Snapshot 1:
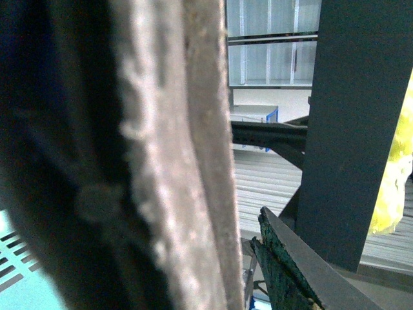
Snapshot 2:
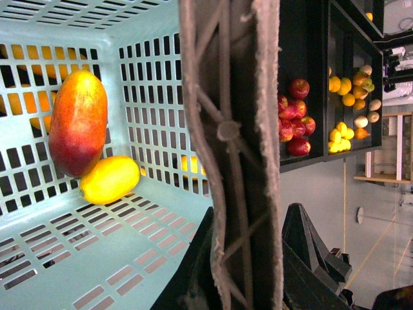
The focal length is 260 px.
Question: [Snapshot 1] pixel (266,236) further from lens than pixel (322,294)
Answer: yep

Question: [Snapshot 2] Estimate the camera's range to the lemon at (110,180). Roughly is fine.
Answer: 13 inches

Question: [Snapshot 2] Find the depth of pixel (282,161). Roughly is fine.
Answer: 40 inches

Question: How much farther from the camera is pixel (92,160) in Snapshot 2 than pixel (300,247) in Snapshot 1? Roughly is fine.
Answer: 8 inches

